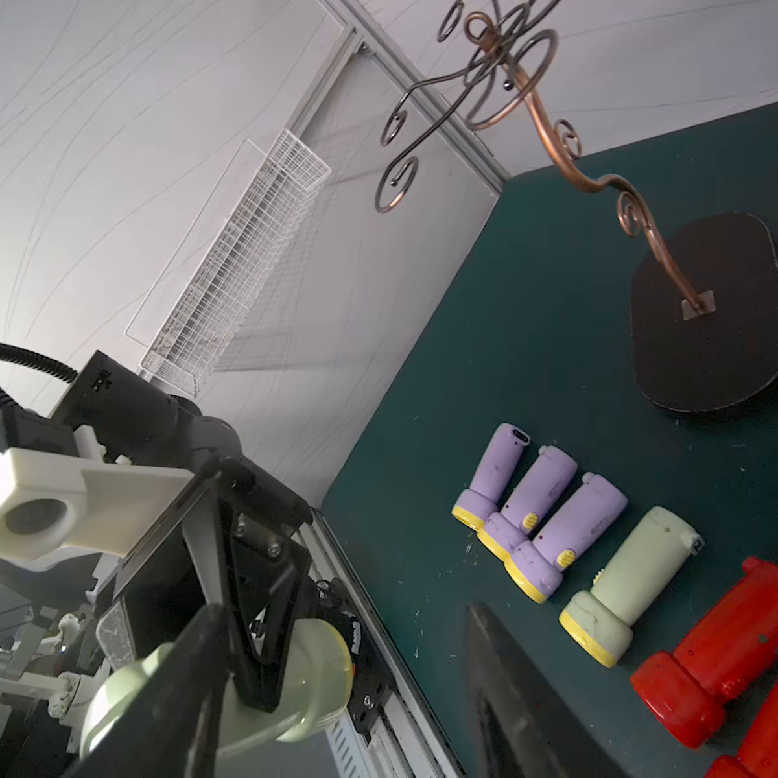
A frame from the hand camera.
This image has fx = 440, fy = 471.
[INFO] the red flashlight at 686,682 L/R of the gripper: right
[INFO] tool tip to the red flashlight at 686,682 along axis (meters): 0.11
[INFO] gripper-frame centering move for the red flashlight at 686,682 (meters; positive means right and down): [0.22, 0.20]
